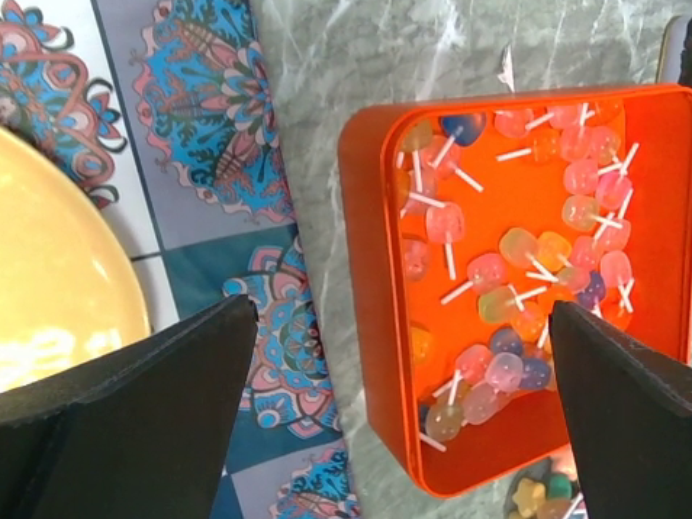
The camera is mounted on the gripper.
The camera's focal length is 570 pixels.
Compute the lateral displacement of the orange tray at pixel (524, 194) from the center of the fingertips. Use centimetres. From here, 6.0 cm right.
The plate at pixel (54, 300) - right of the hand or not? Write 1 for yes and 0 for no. 0
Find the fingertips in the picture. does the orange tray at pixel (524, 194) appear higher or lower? The orange tray at pixel (524, 194) is higher in the picture.
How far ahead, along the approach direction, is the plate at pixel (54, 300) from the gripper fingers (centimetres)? Something like 4.0 cm.
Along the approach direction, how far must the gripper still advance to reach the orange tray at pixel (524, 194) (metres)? 0.145 m more.
